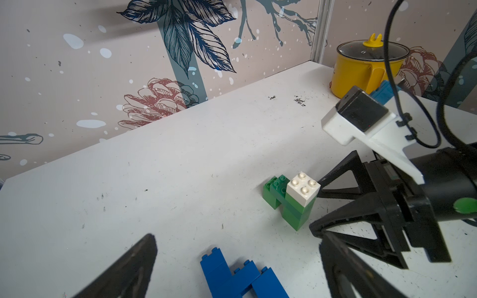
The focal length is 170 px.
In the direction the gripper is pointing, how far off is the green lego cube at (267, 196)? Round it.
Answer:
17 centimetres
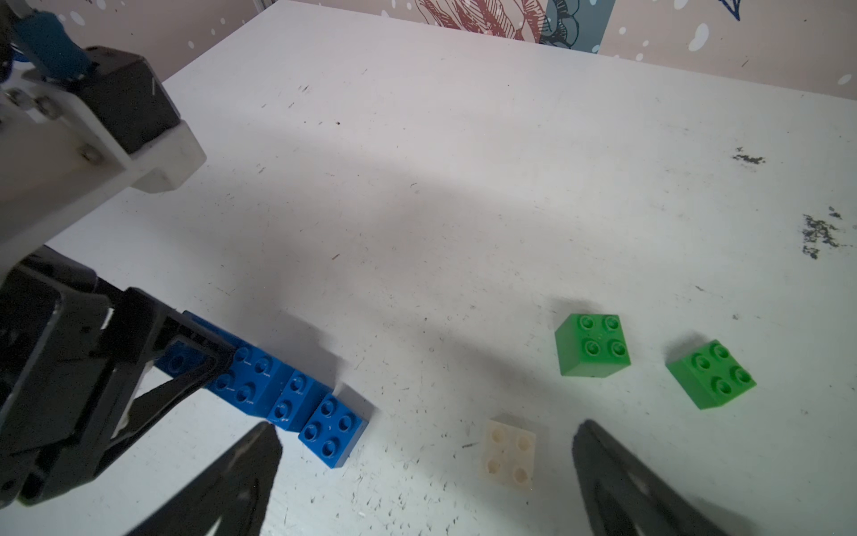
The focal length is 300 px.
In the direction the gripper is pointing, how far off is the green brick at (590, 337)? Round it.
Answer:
10 centimetres
